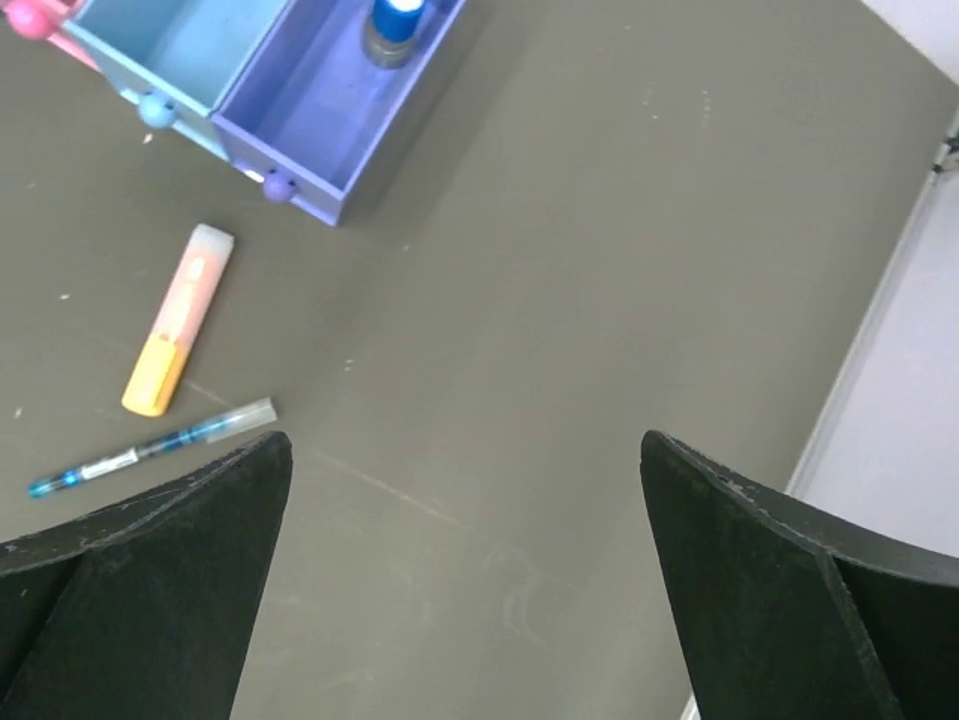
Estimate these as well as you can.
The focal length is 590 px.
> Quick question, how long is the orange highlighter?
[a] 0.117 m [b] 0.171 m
a
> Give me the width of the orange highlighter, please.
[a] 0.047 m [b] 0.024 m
b
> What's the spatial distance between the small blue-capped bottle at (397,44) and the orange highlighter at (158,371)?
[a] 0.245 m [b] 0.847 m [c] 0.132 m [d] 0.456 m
a
